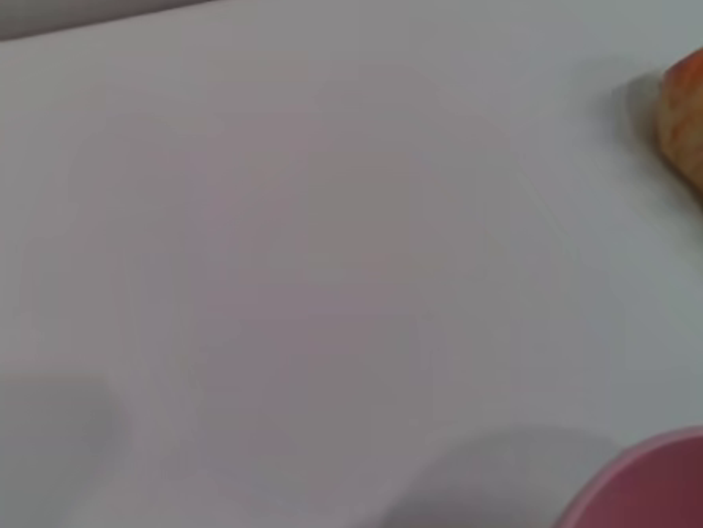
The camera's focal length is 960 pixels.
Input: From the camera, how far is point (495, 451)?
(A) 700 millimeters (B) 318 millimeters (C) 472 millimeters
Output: B
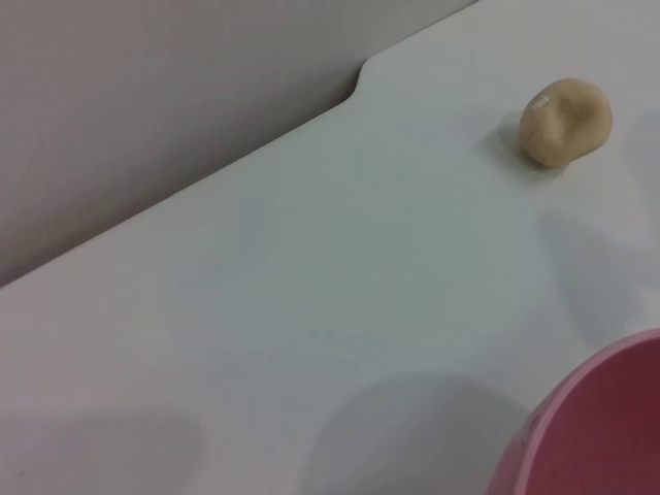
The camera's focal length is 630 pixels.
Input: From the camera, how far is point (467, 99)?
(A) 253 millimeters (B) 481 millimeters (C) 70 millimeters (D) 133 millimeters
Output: B
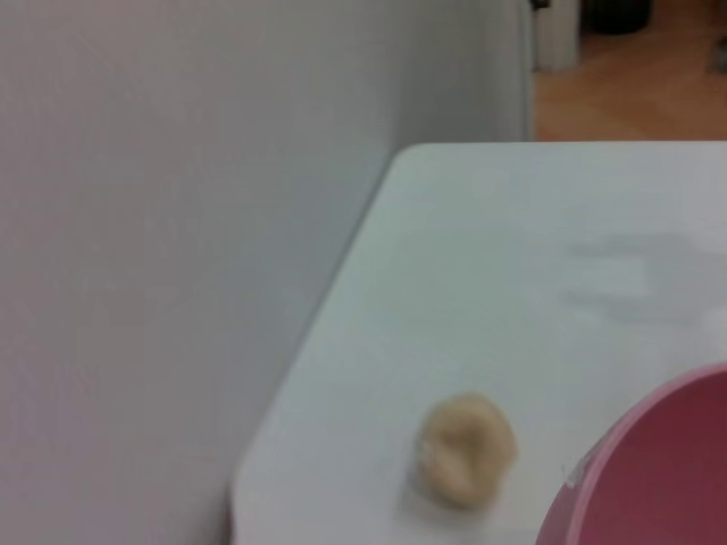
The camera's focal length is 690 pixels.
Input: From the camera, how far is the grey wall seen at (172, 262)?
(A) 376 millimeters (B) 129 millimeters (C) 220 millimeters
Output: A
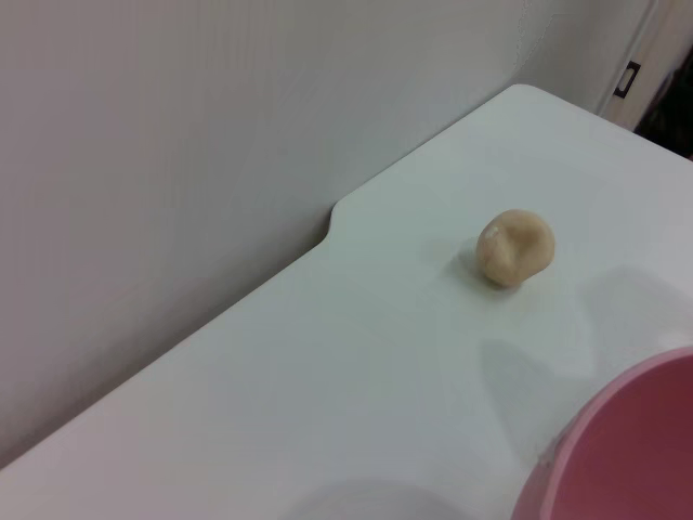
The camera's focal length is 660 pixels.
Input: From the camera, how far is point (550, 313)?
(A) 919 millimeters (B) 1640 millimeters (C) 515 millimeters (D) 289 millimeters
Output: C
